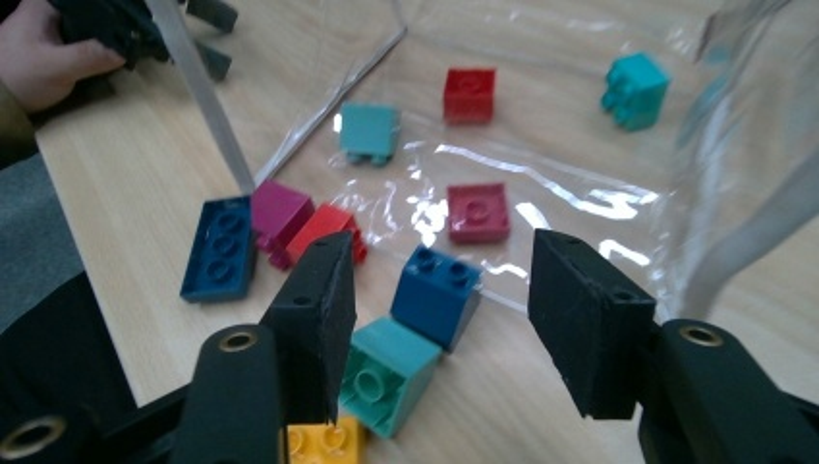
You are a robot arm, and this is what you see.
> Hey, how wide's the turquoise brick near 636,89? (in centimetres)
~3 centimetres.
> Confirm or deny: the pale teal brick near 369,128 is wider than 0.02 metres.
Yes.
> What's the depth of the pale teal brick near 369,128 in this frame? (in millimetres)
~252 millimetres.
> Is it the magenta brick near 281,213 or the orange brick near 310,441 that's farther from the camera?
The magenta brick.
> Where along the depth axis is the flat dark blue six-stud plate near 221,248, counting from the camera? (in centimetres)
~23 centimetres.
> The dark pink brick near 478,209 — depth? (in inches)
~9 inches.
